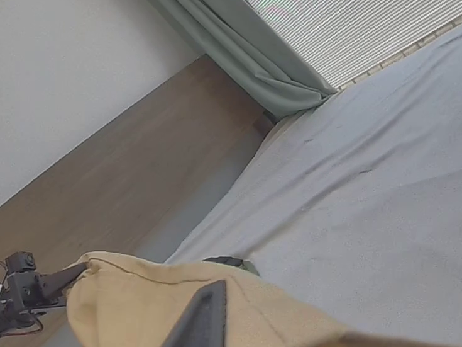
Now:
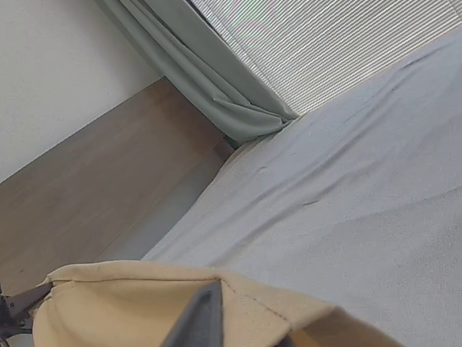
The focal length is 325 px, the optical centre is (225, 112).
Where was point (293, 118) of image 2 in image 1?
[332, 92]
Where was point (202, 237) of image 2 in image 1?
[257, 206]
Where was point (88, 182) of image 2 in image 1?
[139, 159]
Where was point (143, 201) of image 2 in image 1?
[191, 175]
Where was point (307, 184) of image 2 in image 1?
[359, 154]
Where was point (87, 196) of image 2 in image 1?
[139, 171]
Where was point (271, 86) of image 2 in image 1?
[310, 62]
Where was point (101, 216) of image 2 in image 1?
[153, 190]
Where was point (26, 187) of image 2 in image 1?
[80, 166]
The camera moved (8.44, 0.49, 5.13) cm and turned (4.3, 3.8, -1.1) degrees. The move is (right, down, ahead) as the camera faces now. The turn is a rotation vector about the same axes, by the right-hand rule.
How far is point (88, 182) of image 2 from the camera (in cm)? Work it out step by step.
Same point in image 1: (139, 159)
Lens distortion: too large to triangulate
Depth ≈ 106.6 cm
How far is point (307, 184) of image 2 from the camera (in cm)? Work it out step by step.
Same point in image 1: (359, 154)
Lens distortion: too large to triangulate
Depth ≈ 66.4 cm
